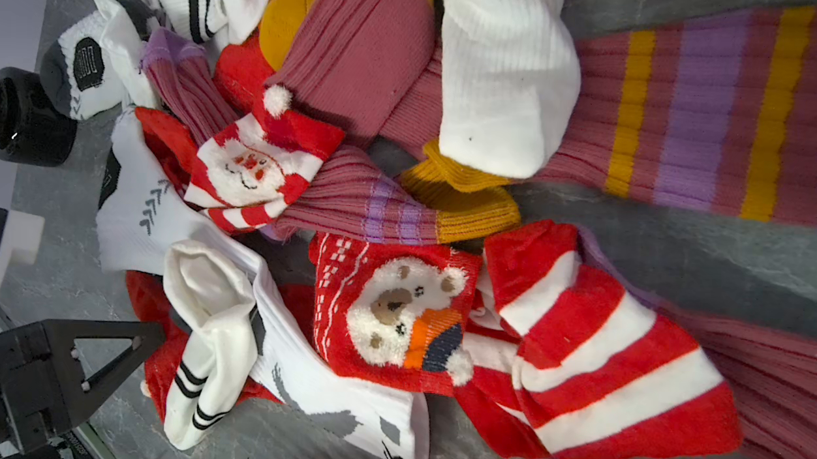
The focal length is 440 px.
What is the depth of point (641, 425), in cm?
17.2
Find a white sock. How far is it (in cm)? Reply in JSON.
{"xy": [511, 64], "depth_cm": 20.3}
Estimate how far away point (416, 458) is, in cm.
25.5
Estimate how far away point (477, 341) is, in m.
0.223
